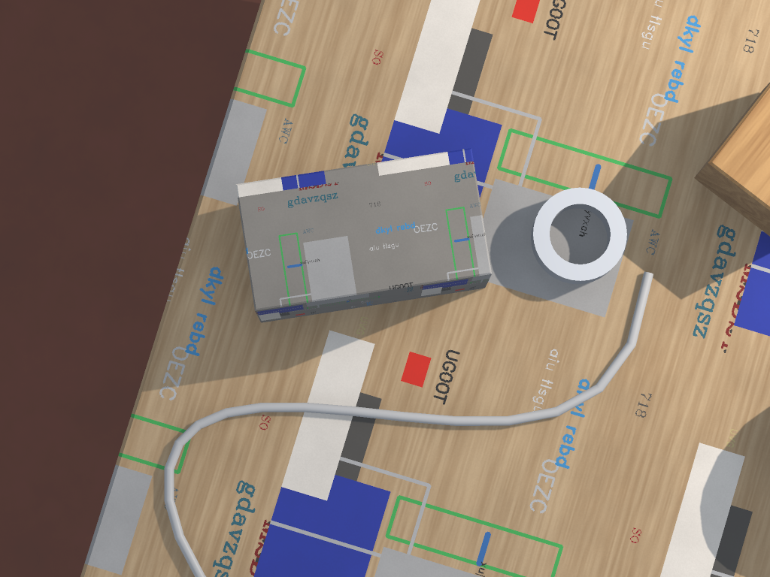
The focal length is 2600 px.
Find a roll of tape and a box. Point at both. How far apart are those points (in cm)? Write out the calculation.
Roll of tape: pixel (590, 204), depth: about 136.5 cm
Box: pixel (364, 235), depth: about 130.4 cm
Offset in the image plane: about 12.0 cm
Depth offset = 136.5 - 130.4 = 6.1 cm
Straight-line distance = sqrt(offset in the image plane^2 + depth offset^2) = sqrt(12.0^2 + 6.1^2) = 13.5 cm
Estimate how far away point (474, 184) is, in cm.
130.7
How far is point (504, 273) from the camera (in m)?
1.381
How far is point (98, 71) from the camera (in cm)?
232.6
